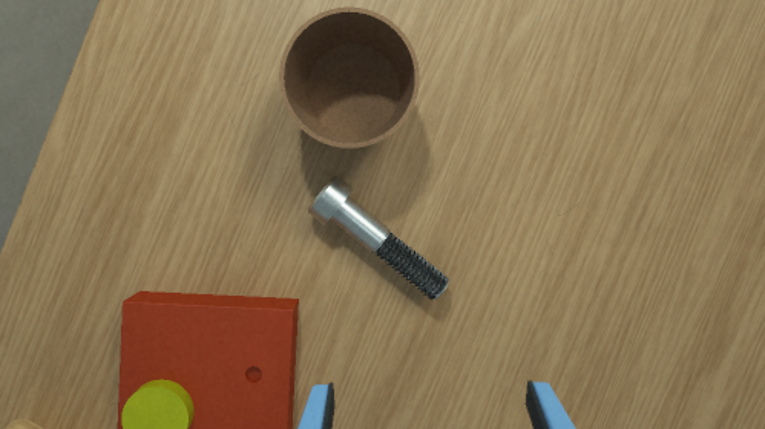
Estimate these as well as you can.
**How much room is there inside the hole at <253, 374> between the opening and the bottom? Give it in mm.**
5

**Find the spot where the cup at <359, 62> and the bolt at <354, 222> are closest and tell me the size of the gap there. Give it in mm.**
22

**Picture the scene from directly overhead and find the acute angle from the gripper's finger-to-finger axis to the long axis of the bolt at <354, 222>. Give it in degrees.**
41

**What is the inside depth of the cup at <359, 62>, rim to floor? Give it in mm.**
59

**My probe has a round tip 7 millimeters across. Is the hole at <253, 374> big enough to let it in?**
yes

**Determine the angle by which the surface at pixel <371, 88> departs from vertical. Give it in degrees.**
90

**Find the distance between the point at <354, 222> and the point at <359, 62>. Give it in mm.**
108

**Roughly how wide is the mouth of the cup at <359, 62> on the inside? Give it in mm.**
74

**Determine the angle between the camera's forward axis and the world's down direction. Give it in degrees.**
7

